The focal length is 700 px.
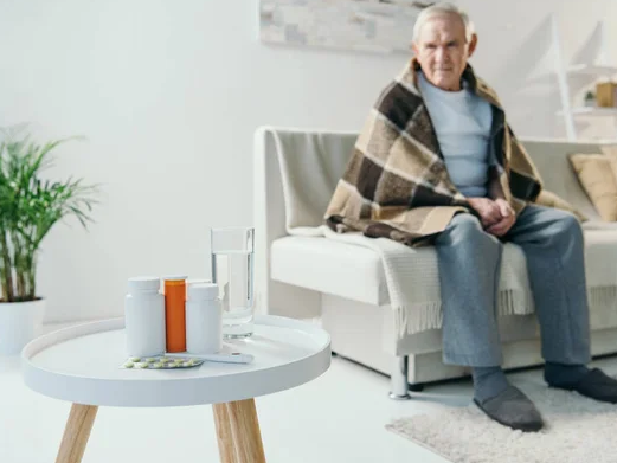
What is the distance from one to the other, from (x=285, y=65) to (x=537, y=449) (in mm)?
2298

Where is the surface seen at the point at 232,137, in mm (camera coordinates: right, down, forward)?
(-346, -427, 3209)

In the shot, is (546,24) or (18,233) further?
(546,24)

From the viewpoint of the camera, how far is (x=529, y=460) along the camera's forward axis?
1426 millimetres

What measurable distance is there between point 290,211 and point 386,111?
1.41 ft

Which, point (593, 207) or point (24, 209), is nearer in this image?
point (24, 209)

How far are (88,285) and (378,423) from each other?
1.67m

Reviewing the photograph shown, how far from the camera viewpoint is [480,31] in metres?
3.93

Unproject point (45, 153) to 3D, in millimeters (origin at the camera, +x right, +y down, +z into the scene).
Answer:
(-971, -289, 2581)

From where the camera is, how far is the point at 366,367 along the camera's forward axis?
2.21 m

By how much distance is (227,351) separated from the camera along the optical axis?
100cm

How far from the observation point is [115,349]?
3.39 ft

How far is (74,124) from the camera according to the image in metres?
2.86

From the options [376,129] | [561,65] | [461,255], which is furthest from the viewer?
[561,65]

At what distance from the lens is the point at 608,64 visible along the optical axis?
13.9ft

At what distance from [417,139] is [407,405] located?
2.49 ft

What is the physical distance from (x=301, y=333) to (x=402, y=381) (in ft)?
2.66

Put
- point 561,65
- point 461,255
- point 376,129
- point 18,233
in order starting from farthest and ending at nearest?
point 561,65
point 18,233
point 376,129
point 461,255

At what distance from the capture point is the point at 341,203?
2.13 m

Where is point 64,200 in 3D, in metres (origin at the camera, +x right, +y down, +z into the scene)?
(-0.87, -0.11, 2.48)

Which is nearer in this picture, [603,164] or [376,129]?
[376,129]

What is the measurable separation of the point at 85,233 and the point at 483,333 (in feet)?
5.90

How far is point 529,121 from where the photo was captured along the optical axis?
4.13 meters
